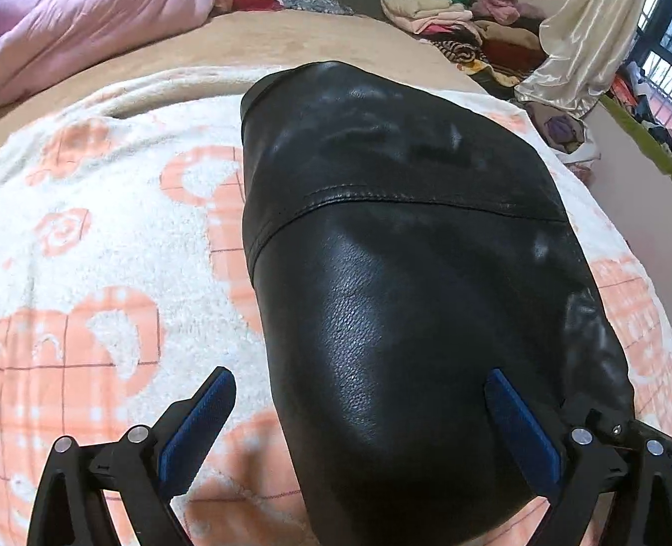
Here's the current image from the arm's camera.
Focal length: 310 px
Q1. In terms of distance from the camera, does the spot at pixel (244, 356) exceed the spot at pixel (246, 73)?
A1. nope

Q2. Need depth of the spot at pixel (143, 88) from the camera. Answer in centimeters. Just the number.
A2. 30.5

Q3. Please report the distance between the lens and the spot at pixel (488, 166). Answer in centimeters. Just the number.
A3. 15.4

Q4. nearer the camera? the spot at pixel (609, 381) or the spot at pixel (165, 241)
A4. spot at pixel (609, 381)

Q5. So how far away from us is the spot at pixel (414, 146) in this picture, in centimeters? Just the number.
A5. 14.5

